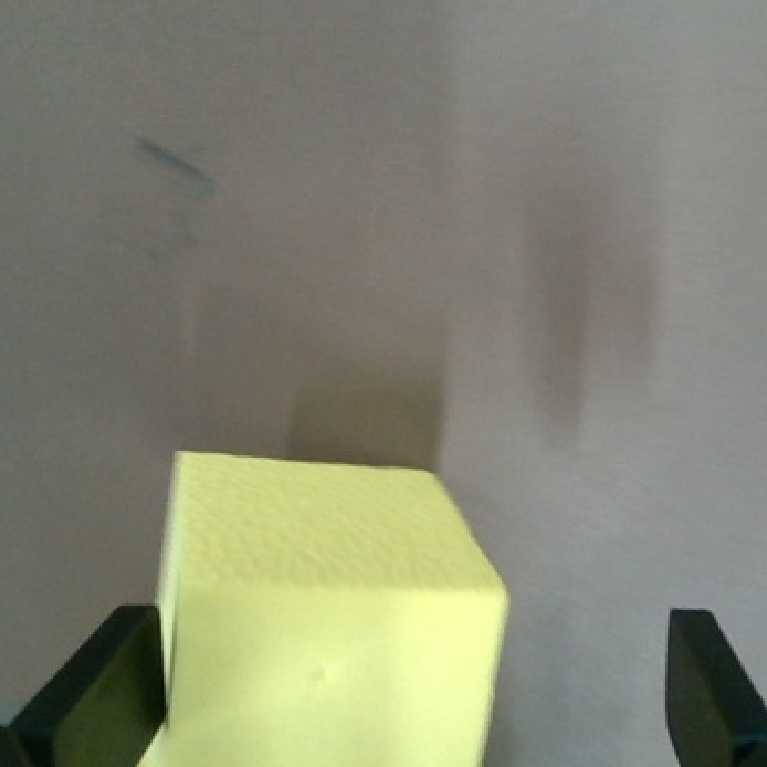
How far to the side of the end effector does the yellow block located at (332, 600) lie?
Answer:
left: 12 millimetres
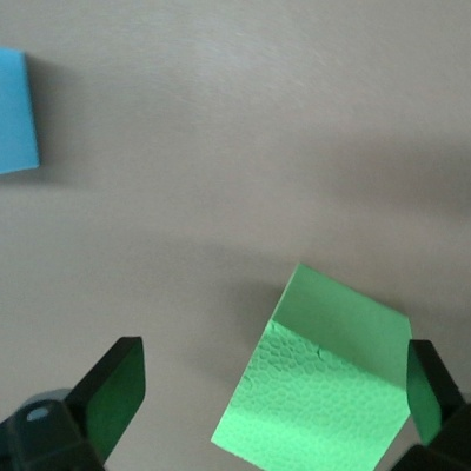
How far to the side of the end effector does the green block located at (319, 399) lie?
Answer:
right: 16 millimetres
